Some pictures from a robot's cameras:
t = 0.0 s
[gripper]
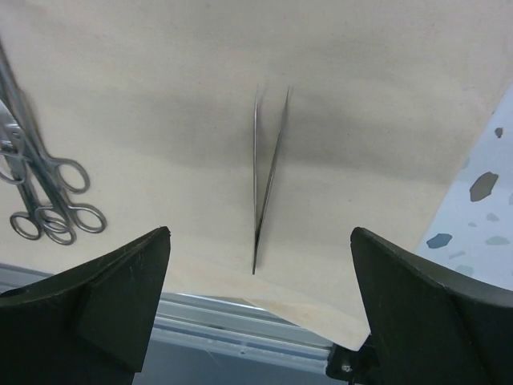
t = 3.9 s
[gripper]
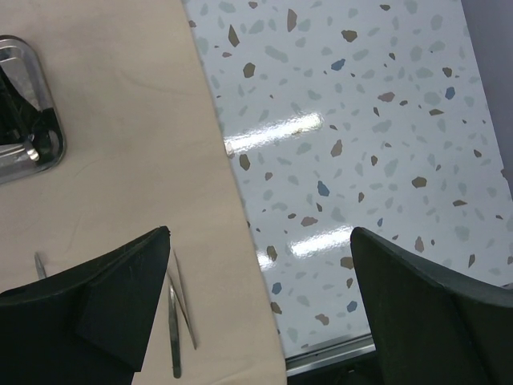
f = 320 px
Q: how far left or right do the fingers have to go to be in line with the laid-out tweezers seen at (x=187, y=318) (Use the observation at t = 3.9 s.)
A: 9.3 cm left
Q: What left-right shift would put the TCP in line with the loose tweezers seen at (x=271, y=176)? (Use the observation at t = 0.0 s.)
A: 0.6 cm right
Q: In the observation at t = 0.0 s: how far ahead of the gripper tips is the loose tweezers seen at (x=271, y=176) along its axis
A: About 5.2 cm
